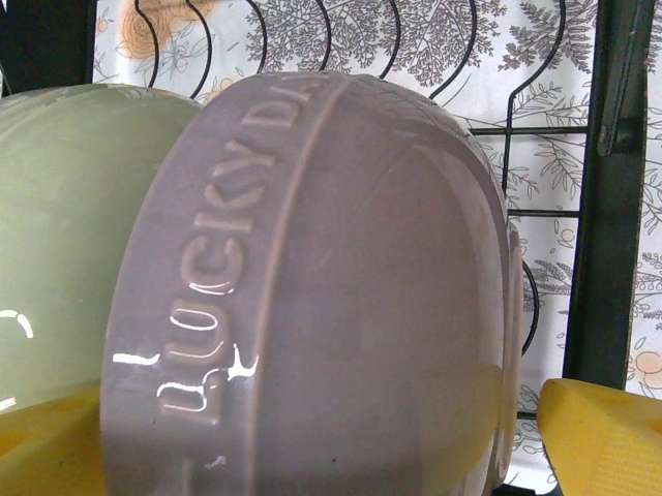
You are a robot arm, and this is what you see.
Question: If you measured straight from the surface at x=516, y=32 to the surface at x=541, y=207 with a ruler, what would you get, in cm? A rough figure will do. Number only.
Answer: 9

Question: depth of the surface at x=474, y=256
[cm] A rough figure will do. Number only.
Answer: 8

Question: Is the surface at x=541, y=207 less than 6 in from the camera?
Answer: no

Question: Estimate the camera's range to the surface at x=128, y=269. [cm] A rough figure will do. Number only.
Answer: 6

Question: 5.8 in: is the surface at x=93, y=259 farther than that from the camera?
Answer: no

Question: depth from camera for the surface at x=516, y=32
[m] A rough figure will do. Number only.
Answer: 0.20

